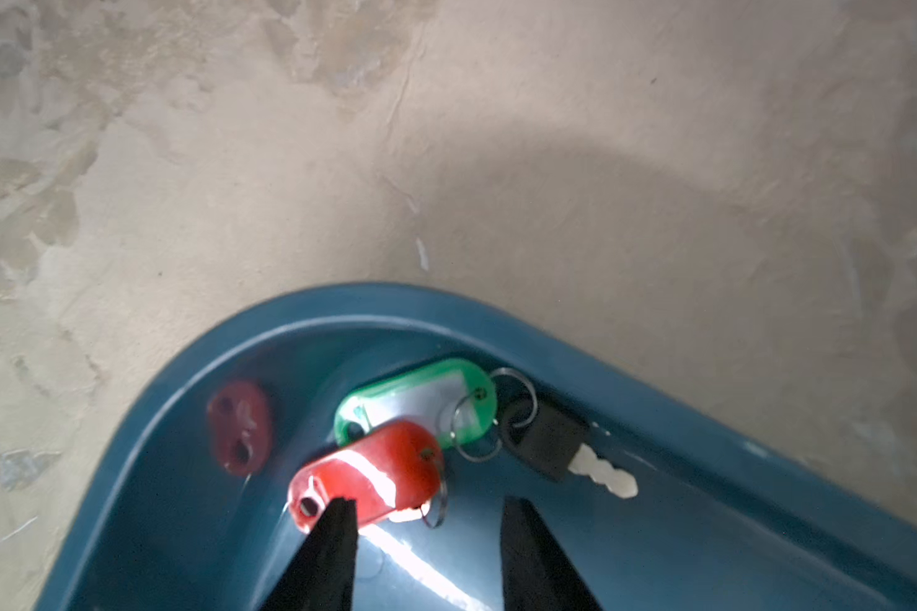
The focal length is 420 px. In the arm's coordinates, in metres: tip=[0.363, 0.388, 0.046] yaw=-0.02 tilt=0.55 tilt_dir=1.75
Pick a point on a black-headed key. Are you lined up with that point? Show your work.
Black-headed key: pixel (550, 438)
Where the gripper would land: (440, 489)
Offset right in the picture: about 0.031 m
Offset up in the picture: about 0.014 m
Picture right, in the arm's axes = (cos(yaw), sin(yaw)) = (cos(-0.02), sin(-0.02)) = (1.000, -0.020)
Picture up, in the arm's axes = (-sin(yaw), cos(yaw)) = (0.020, 1.000)
Move = offset right * picture right + offset up * picture up = 0.031 * (1.000, -0.020) + 0.014 * (0.020, 1.000) = (0.031, 0.013) m
Target = tip + move = (0.363, 0.388) + (0.031, 0.013) = (0.394, 0.401) m
Length of the move = sqrt(0.031^2 + 0.013^2) = 0.034 m
Lined up (within 0.02 m)? 0.034 >= 0.02, so no
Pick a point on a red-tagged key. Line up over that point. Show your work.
Red-tagged key: pixel (368, 481)
Where the gripper would land: (440, 489)
Offset right in the picture: about -0.020 m
Offset up in the picture: about 0.002 m
Picture right, in the arm's axes = (cos(yaw), sin(yaw)) = (cos(-0.02), sin(-0.02)) = (1.000, -0.020)
Picture up, in the arm's axes = (-sin(yaw), cos(yaw)) = (0.020, 1.000)
Move = offset right * picture right + offset up * picture up = -0.020 * (1.000, -0.020) + 0.002 * (0.020, 1.000) = (-0.020, 0.002) m
Target = tip + move = (0.363, 0.388) + (-0.020, 0.002) = (0.343, 0.390) m
Length of the move = sqrt((-0.020)^2 + 0.002^2) = 0.02010 m
Lined up before the move (within 0.02 m)? 0.02010 >= 0.02, so no
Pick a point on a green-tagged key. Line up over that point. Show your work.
Green-tagged key: pixel (413, 400)
Where the gripper would land: (440, 489)
Offset right in the picture: about -0.007 m
Offset up in the picture: about 0.023 m
Picture right, in the arm's axes = (cos(yaw), sin(yaw)) = (cos(-0.02), sin(-0.02)) = (1.000, -0.020)
Picture up, in the arm's axes = (-sin(yaw), cos(yaw)) = (0.020, 1.000)
Move = offset right * picture right + offset up * picture up = -0.007 * (1.000, -0.020) + 0.023 * (0.020, 1.000) = (-0.007, 0.023) m
Target = tip + move = (0.363, 0.388) + (-0.007, 0.023) = (0.356, 0.411) m
Length of the move = sqrt((-0.007)^2 + 0.023^2) = 0.024 m
Lined up before the move (within 0.02 m)? 0.024 >= 0.02, so no
